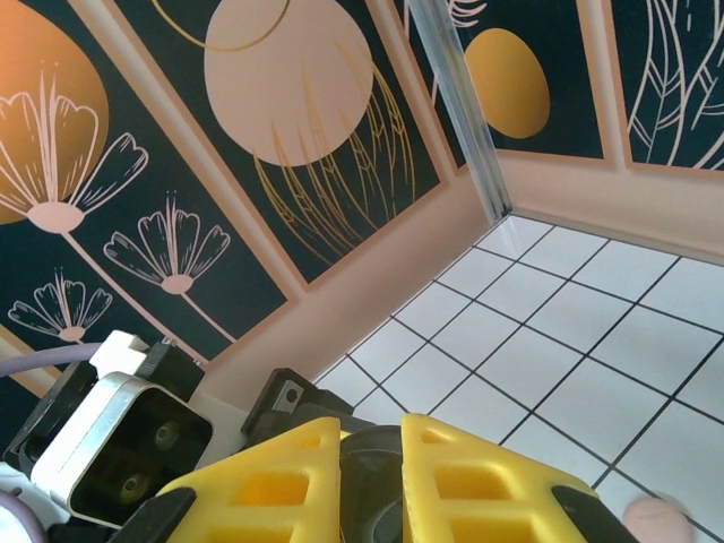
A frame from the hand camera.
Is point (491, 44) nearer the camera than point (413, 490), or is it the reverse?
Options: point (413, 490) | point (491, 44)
point (413, 490)
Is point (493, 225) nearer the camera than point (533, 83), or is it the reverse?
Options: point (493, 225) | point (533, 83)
point (533, 83)
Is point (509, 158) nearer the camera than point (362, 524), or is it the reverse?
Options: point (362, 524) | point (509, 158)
point (362, 524)
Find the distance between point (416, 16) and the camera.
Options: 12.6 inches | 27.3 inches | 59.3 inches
27.3 inches
